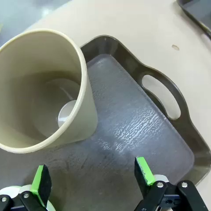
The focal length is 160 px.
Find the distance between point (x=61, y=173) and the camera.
23.1 cm
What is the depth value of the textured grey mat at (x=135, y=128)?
24.1 cm
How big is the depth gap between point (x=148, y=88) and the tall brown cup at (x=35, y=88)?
8.3 cm
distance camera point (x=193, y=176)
20.7 cm
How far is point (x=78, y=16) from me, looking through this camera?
30.2 cm
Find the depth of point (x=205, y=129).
23.8 cm
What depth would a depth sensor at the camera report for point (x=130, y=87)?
25.6 cm
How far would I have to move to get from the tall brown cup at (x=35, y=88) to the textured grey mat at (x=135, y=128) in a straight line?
15.5 cm
